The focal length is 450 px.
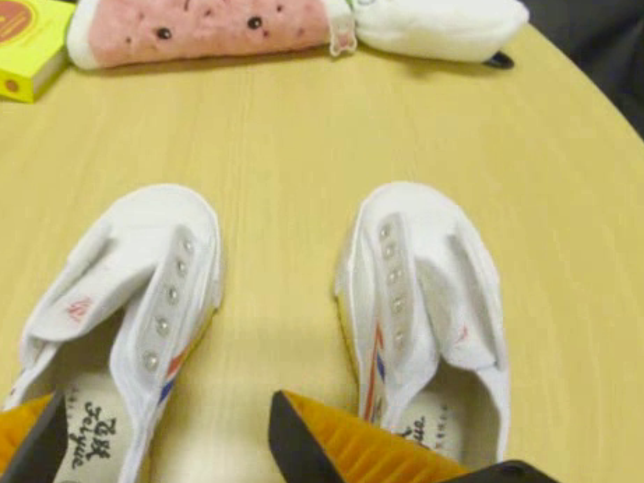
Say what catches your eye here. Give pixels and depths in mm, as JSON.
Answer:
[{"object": "wooden table", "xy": [252, 138], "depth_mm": 359}, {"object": "white plush toy", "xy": [436, 7], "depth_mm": 389}, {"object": "watermelon-slice plush", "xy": [203, 2], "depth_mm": 361}]

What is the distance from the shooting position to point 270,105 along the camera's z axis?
0.391 meters

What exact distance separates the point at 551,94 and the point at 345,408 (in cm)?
45.7

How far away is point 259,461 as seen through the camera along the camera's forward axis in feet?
0.624

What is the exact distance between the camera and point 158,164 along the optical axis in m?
0.331

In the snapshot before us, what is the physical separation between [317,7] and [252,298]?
0.339 m

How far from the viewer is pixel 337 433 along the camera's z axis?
0.124m

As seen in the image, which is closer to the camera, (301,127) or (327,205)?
(327,205)

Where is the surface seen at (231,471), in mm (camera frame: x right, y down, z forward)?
(-33, 126, 185)

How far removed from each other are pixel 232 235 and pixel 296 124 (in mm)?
144

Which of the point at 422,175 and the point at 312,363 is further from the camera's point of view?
the point at 422,175

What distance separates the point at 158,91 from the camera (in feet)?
1.298

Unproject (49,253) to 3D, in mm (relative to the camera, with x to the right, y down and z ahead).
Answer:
(-181, 13, 263)

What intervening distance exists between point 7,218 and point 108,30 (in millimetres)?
240

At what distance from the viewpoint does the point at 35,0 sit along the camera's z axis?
39.7 cm

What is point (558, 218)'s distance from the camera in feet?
1.063

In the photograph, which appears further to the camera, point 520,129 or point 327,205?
point 520,129

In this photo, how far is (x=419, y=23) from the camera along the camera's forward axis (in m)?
0.402
